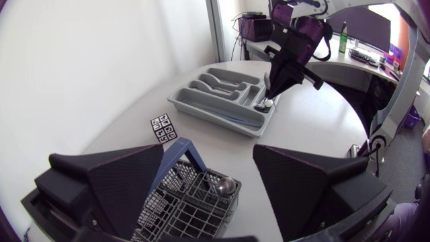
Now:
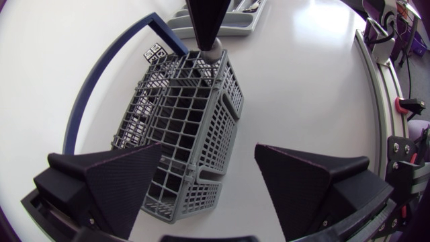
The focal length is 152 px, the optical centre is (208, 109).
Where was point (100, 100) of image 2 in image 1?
[93, 137]
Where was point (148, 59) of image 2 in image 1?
[155, 130]
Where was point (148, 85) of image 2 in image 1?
[160, 186]
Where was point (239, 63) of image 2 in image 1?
[241, 167]
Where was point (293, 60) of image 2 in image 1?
hidden
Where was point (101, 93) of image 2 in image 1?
[96, 131]
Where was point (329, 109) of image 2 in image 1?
hidden
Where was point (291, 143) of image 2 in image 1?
out of view
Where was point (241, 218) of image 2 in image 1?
out of view
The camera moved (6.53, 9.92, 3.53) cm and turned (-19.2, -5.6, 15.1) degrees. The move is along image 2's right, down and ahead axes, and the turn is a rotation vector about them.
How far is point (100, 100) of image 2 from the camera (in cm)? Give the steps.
In image 1: (93, 137)
Lens distortion: too large to triangulate
Depth ~ 57.3 cm
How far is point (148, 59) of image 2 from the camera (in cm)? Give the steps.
In image 1: (155, 130)
Lens distortion: too large to triangulate
Depth ~ 40.5 cm
